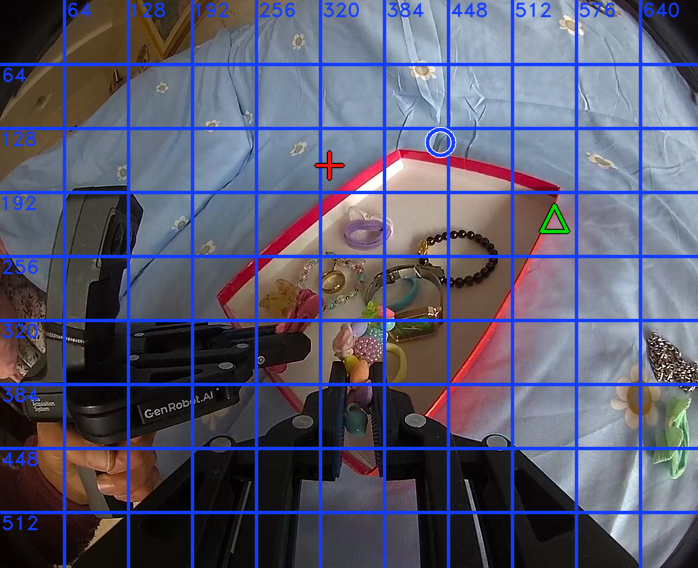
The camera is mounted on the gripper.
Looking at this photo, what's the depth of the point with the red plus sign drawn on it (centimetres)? 43.9 cm
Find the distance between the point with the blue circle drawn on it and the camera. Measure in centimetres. 35.1 cm
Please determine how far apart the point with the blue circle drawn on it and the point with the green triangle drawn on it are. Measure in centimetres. 23.5 cm
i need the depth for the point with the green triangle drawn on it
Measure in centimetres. 19.6 cm
